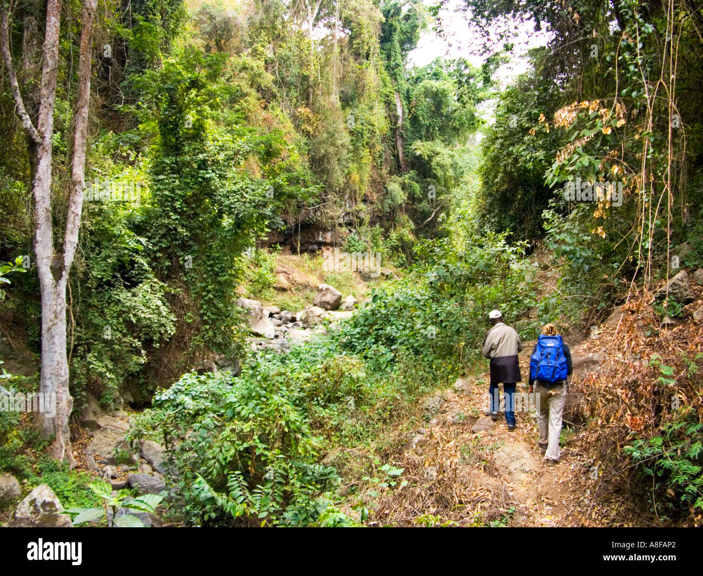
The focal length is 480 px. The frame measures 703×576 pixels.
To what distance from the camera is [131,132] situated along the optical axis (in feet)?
48.3

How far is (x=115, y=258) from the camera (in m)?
9.98

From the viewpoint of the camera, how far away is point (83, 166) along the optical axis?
29.2ft

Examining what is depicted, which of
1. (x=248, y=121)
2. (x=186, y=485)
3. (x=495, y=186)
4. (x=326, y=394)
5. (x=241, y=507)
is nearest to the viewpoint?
(x=241, y=507)

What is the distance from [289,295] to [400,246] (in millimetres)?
11692

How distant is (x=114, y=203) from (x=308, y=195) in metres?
4.95

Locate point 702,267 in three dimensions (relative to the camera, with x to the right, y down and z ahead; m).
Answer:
(4.97, -0.28, 6.73)

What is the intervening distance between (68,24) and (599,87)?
1017cm

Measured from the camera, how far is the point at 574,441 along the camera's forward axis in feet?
19.7

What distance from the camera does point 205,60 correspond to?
11852 millimetres

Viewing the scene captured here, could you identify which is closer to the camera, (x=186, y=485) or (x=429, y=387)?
(x=186, y=485)

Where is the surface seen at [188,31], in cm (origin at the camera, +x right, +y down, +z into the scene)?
(-679, -1070, 1981)

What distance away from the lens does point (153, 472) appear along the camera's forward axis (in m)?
8.41

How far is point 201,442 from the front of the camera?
20.3 ft

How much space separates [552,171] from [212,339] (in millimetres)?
8959

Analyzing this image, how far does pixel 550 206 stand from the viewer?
1316 centimetres

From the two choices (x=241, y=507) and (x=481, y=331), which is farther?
(x=481, y=331)

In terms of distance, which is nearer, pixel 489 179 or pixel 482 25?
pixel 482 25

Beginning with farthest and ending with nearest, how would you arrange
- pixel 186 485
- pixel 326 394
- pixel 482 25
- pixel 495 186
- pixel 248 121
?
pixel 248 121 > pixel 495 186 > pixel 482 25 > pixel 326 394 > pixel 186 485

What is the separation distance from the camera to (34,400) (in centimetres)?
809

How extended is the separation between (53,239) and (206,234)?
388 cm

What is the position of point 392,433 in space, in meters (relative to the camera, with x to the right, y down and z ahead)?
(0.63, 2.23, 7.29)

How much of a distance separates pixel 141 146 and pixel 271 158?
5.39 meters
